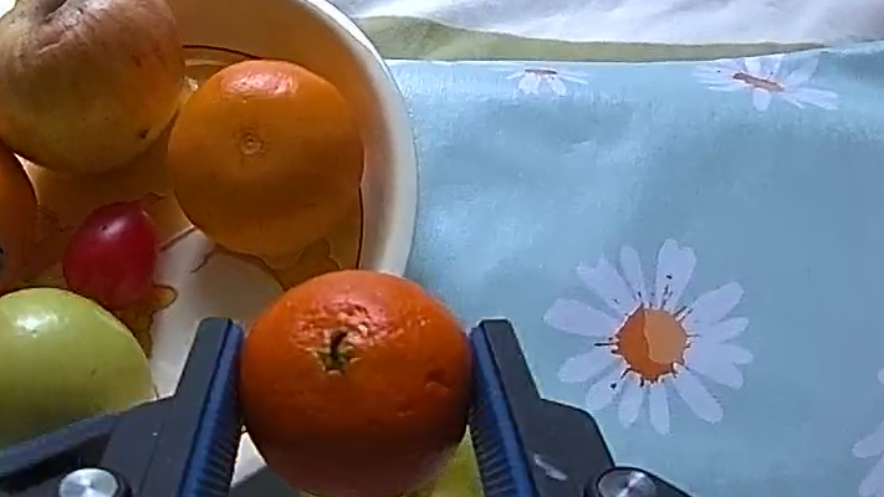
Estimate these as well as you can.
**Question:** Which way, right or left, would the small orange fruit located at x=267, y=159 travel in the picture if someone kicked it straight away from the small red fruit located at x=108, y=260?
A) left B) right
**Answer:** B)

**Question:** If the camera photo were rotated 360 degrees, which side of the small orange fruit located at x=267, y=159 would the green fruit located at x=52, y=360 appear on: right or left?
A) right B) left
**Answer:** B)

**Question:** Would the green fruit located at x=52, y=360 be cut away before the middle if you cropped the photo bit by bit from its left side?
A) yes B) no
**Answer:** A)

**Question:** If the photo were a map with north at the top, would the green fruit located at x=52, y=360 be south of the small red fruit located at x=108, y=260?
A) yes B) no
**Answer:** A)

